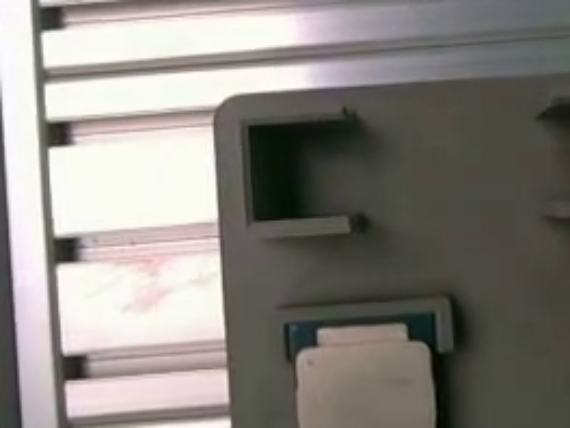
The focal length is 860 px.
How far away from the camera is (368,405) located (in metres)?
0.272

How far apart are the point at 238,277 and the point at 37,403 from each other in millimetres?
82

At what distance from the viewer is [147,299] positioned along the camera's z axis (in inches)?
12.04

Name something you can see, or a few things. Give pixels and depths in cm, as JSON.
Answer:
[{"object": "cpu", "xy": [365, 403], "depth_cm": 27.2}]

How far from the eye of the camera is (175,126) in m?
0.304

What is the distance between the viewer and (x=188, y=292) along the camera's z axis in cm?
30.3

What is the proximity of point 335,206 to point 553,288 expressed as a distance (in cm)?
7.8

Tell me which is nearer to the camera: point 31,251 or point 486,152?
point 486,152

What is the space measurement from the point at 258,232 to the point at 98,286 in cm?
8.1

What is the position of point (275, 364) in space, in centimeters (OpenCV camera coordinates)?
(-0.2, 4.9, 29.1)

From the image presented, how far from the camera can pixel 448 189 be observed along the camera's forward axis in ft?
0.923

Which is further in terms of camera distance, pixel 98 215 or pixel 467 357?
pixel 98 215

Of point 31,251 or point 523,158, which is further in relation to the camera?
point 31,251

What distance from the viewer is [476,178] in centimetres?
28.0

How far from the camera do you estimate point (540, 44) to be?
281 millimetres

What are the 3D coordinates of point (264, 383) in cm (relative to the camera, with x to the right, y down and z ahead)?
(-0.6, 5.6, 29.2)

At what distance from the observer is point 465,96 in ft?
0.917

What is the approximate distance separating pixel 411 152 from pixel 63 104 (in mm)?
121
